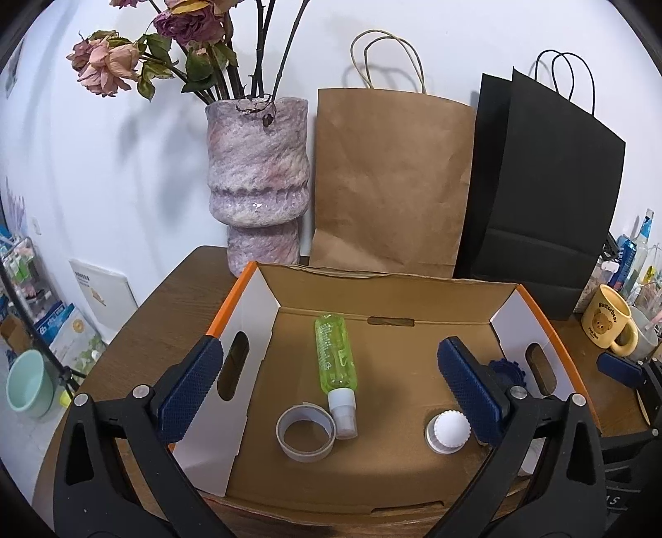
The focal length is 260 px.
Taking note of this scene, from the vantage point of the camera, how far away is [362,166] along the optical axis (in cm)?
29.0

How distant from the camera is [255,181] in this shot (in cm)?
24.5

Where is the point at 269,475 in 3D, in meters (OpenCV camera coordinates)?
(-0.045, 0.158, 0.136)

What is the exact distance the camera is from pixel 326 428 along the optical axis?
172mm

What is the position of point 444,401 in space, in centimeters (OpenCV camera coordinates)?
(10.8, 13.1, 19.7)

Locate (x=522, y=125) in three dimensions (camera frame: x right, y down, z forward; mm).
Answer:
(209, -149, 187)

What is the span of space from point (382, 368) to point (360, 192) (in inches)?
8.02

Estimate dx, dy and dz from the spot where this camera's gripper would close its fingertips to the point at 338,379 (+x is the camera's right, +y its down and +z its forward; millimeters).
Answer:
(7, 62, 64)

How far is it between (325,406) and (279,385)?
0.149 ft

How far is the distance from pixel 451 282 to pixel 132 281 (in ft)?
2.408

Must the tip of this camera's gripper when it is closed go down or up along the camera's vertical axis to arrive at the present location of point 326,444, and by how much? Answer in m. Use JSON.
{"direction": "down", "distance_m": 0.092}

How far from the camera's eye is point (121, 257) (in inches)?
19.93

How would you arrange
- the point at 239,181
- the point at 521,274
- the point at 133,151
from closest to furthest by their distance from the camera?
1. the point at 239,181
2. the point at 521,274
3. the point at 133,151

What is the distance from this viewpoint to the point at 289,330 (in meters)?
0.267

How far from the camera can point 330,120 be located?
279mm

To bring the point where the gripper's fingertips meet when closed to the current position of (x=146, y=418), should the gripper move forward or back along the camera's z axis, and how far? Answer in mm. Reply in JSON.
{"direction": "back", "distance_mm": 84}

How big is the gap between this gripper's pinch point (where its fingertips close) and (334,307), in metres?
0.158

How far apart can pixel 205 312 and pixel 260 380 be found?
123mm

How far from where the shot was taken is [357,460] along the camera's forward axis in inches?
6.00

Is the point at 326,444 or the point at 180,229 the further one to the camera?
the point at 180,229

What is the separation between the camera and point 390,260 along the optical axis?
0.324 meters

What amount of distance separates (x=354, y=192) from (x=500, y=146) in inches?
7.34

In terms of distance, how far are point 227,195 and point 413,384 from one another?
27.4 centimetres

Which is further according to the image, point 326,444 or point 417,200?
point 417,200

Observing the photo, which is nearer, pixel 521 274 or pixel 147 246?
pixel 521 274

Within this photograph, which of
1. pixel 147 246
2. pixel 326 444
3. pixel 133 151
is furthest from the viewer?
pixel 147 246

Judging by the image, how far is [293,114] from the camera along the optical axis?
0.765 ft
